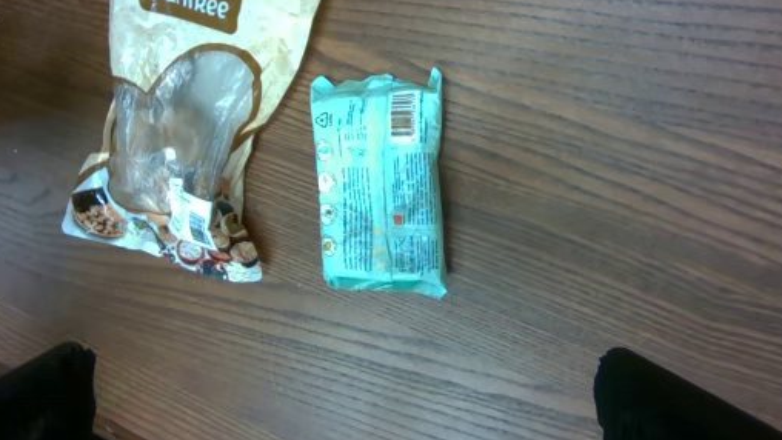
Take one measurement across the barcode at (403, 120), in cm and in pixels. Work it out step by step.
Actual size ≈ 2.5 cm
Edge pixels: (403, 93), (403, 137)
Apparent size = 137 - 93 = 44 px
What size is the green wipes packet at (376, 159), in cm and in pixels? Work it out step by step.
Actual size ≈ 12.5 cm
Edge pixels: (375, 75), (380, 289)
Apparent size = √((380 - 375)² + (289 - 75)²) = 214 px
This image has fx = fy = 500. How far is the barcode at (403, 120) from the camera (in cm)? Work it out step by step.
Distance = focal length × actual size / apparent size = 500 × 2.5 / 44 = 28.4 cm
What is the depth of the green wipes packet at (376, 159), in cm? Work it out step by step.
Distance = focal length × actual size / apparent size = 500 × 12.5 / 214 = 29.2 cm
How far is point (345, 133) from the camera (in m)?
0.28
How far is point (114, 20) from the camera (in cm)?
31.3
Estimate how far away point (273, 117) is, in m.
0.33
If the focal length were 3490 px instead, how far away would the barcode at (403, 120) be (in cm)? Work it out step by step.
Distance = focal length × actual size / apparent size = 3490 × 2.5 / 44 = 198.3 cm
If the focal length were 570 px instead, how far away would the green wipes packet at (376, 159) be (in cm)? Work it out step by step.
Distance = focal length × actual size / apparent size = 570 × 12.5 / 214 = 33.3 cm
